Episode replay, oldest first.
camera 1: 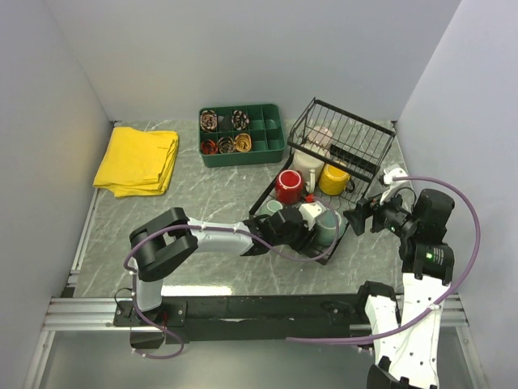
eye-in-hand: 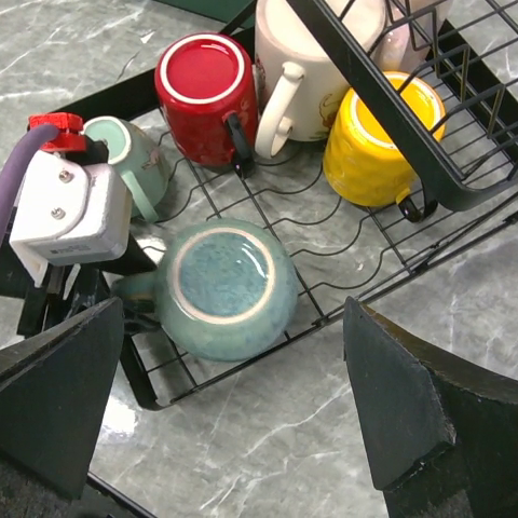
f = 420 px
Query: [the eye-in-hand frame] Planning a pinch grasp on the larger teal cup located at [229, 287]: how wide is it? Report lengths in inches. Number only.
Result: 4.1
